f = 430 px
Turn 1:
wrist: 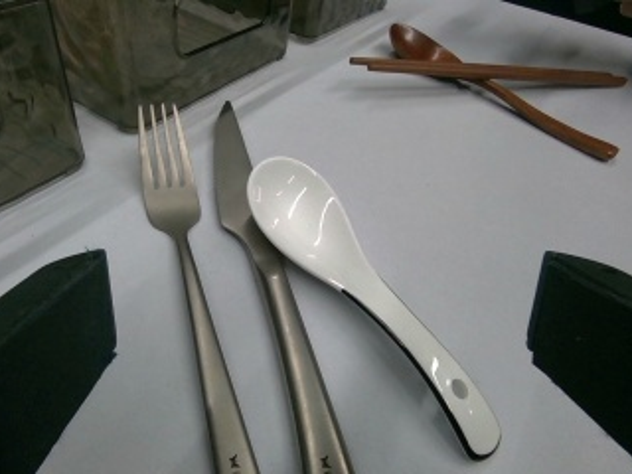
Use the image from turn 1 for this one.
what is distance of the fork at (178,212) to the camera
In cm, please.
about 18.5 centimetres
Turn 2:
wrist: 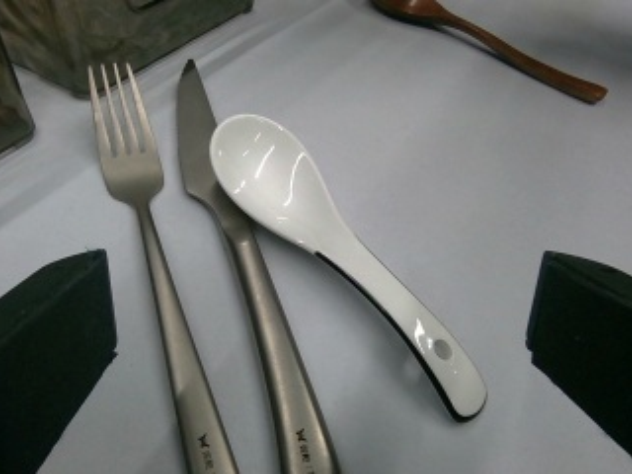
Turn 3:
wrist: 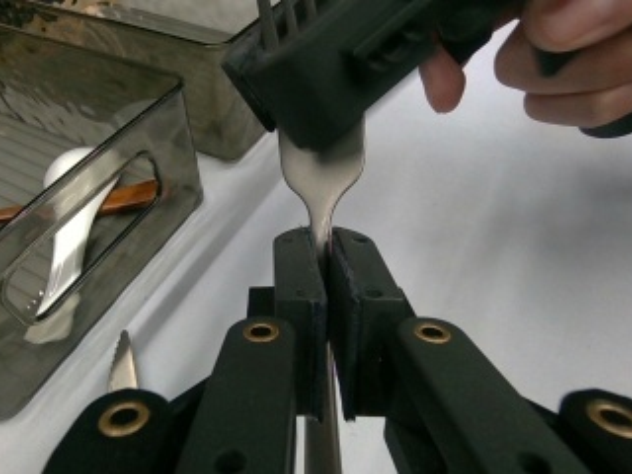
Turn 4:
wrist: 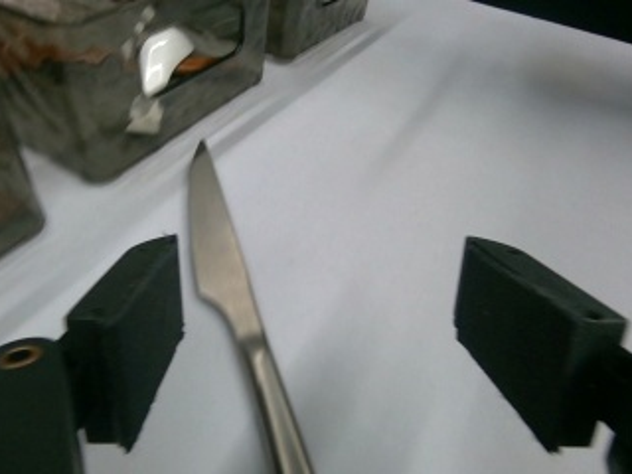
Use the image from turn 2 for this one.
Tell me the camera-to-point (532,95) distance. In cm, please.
about 27.1 centimetres
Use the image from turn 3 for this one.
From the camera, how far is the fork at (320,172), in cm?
about 9.9 centimetres
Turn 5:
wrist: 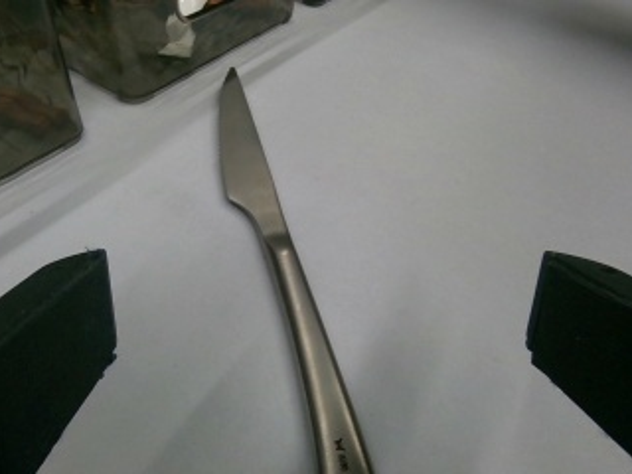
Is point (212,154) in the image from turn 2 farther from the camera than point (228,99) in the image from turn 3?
no
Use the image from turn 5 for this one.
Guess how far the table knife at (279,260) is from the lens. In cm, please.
about 15.9 centimetres
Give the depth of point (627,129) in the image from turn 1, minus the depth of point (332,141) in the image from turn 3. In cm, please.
24.0 centimetres
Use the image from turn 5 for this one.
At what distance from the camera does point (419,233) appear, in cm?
about 18.8 centimetres
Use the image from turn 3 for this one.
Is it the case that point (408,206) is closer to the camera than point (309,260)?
no
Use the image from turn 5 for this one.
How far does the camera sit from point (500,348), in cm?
about 15.8 centimetres
